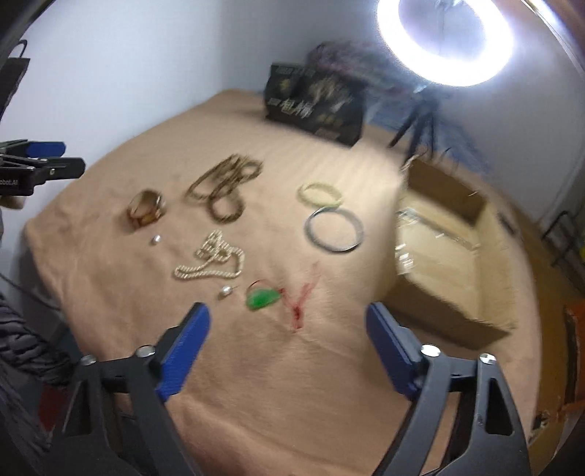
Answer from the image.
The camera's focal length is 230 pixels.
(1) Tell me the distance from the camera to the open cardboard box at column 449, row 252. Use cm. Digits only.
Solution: 26.0
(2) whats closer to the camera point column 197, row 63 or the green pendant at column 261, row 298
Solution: green pendant at column 261, row 298
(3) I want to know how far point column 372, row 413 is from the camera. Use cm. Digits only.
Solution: 14.6
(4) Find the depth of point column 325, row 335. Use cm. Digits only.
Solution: 19.3
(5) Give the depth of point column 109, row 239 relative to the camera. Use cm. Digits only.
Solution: 23.7
